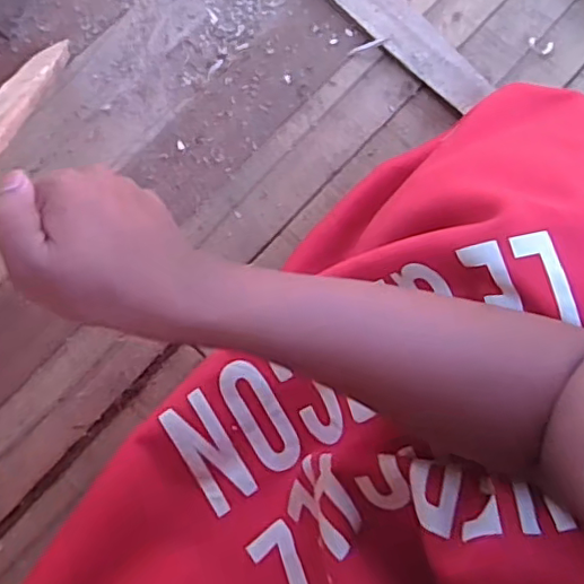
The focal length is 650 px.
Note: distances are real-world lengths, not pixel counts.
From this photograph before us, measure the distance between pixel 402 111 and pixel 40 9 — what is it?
14.93 inches

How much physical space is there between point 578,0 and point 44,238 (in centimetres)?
55.6

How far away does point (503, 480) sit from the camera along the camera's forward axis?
41.2 centimetres

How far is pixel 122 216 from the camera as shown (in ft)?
1.213

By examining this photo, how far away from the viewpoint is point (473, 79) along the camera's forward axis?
58.6cm

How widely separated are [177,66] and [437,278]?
0.348 meters

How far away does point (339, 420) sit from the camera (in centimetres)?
51.0

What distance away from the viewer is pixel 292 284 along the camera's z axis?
371mm

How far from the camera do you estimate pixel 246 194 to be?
0.600m

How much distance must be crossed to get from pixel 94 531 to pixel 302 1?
0.488m

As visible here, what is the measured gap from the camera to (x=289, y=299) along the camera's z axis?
0.369 metres

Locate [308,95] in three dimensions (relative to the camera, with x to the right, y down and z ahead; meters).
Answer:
(0.017, -0.195, 0.609)

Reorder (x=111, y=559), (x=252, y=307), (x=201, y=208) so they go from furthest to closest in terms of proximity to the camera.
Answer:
1. (x=201, y=208)
2. (x=111, y=559)
3. (x=252, y=307)

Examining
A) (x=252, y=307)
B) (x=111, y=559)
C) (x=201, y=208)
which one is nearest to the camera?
(x=252, y=307)

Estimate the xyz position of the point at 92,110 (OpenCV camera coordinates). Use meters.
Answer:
(-0.193, -0.181, 0.619)

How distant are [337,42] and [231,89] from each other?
115mm

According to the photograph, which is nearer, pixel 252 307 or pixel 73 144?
pixel 252 307

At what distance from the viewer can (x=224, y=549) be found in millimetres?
499

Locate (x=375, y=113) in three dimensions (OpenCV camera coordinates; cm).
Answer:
(8.1, -17.6, 60.1)

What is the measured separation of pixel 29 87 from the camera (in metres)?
0.512

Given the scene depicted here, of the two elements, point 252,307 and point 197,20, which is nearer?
point 252,307

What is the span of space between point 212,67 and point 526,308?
0.384 m
